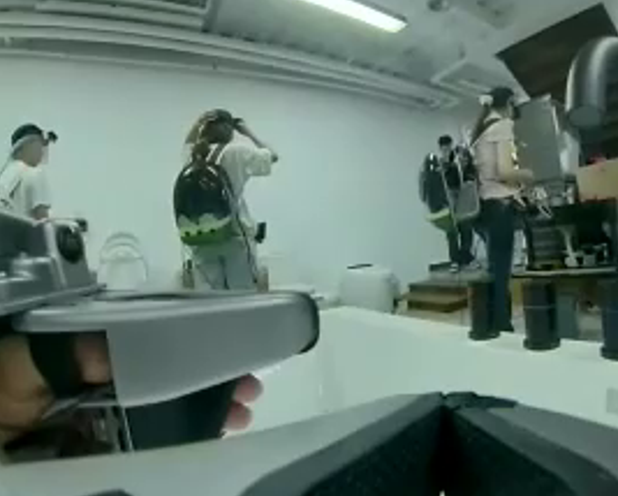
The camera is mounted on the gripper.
(1) Give me the range from the camera to the point at [475, 302]. Tell me briefly.
Solution: Estimated at 0.44 meters.
(2) Is the point at [179, 133] more distant from the camera than 8 meters?
Solution: No
(3) Estimate the true distance between the point at [285, 265] and the point at [526, 3]. Tell me briefly.
Solution: Around 3.35 meters.
(4) From where this photo was taken, how far away is the point at [415, 119]? Tell me briefly.
Solution: Depth: 4.17 meters.
